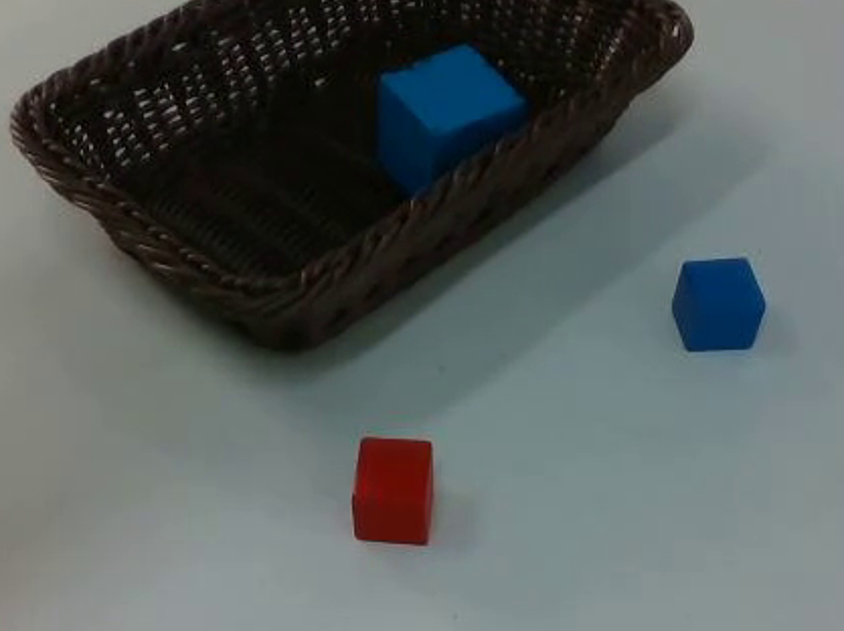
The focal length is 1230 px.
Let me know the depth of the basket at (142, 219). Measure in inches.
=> 20.0 inches
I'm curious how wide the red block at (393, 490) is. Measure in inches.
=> 1.2 inches
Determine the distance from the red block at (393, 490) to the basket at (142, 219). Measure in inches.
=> 6.2 inches
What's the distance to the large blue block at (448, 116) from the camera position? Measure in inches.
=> 21.9 inches
